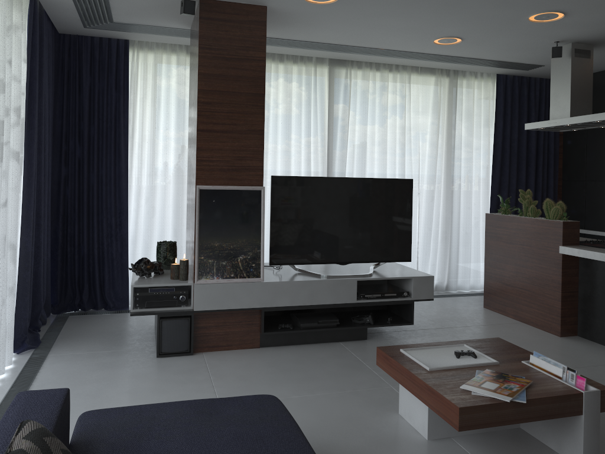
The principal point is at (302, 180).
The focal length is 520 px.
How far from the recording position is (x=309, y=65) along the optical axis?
18.1ft

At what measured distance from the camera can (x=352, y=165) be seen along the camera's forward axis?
5.67 m

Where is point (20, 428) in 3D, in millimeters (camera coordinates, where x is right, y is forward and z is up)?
(-691, 1279, -609)

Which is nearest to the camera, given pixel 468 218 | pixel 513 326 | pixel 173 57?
pixel 513 326

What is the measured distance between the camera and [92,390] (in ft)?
10.0

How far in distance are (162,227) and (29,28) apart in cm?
216

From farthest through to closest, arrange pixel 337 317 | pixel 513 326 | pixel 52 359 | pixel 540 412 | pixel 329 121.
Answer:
pixel 329 121 > pixel 513 326 > pixel 337 317 > pixel 52 359 > pixel 540 412

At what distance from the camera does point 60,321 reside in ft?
14.7

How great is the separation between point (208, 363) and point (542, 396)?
2131 millimetres

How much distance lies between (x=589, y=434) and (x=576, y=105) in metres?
3.24

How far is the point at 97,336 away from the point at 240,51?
2.47 m

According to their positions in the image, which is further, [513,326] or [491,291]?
[491,291]

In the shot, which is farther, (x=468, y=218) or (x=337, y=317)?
(x=468, y=218)

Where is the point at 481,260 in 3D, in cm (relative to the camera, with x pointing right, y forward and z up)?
(213, 619, -95)

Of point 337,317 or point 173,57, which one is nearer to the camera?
point 337,317

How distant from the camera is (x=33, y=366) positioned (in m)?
3.43

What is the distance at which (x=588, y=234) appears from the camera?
5957mm

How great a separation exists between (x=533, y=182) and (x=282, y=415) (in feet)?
16.7

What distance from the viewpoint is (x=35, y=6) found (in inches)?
152

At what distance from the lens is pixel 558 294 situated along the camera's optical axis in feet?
14.3

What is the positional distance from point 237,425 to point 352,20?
10.5ft

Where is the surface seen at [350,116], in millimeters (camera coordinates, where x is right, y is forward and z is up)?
(527, 5707, 696)

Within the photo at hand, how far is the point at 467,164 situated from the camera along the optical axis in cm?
609
